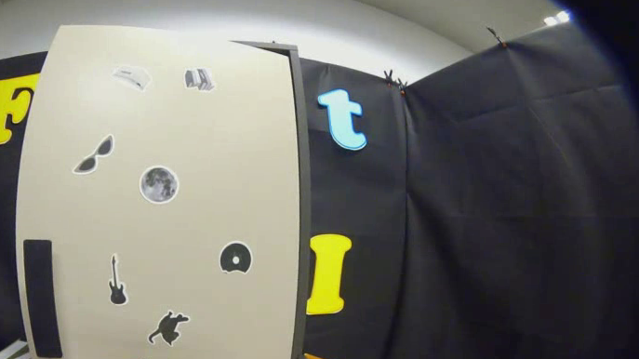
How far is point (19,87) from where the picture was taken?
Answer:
Maybe 57.3 cm.
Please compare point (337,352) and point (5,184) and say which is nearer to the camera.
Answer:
Going with point (5,184).
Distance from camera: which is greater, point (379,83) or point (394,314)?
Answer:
It would be point (379,83).
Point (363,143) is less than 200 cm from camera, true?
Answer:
Yes
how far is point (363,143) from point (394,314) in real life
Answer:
73.9 cm
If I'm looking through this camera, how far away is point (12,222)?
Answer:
Looks like 49.1 cm.
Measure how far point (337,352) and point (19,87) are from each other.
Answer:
Just about 149.8 cm.
